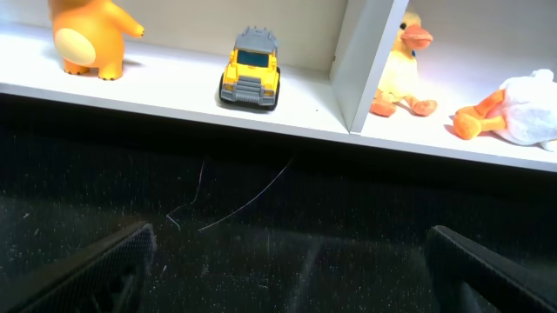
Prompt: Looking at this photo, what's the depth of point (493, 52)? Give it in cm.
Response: 40 cm

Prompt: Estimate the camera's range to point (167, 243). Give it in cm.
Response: 26 cm

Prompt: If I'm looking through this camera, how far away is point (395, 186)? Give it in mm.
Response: 394 mm

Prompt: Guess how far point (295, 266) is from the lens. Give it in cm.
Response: 26 cm

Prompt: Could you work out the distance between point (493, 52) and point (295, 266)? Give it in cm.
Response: 41 cm

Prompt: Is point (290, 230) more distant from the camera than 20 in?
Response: nope

